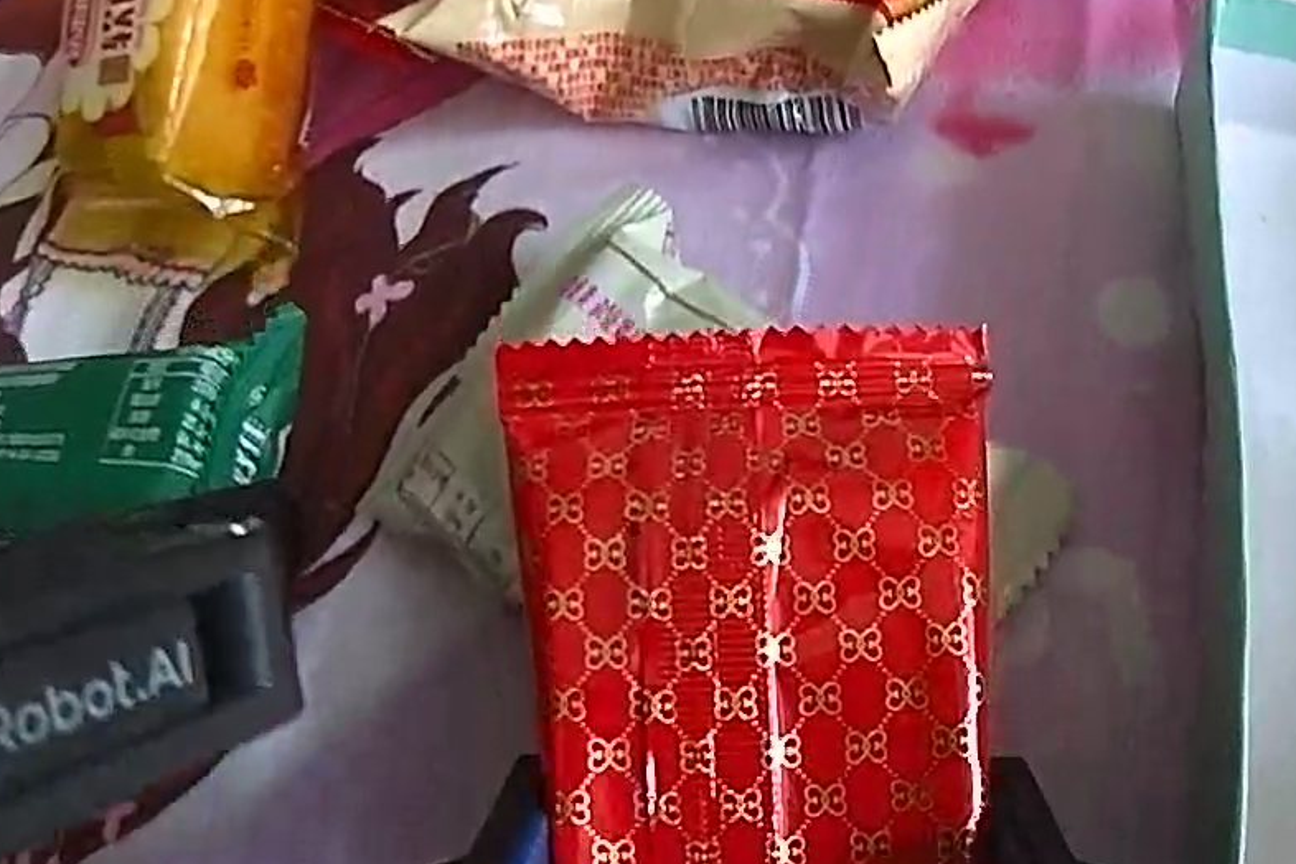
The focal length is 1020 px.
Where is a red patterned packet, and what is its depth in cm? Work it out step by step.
Position in the image: (767, 756)
Endpoints: (550, 826), (986, 806)
Apparent size = √((986 - 550)² + (826 - 806)²) = 436 px
Physical size ≈ 4.6 cm
Depth = focal length · physical size / apparent size = 1020 · 4.6 / 436 = 10.8 cm
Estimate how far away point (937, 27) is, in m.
0.151
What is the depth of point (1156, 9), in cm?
18.3
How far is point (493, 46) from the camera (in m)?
0.158
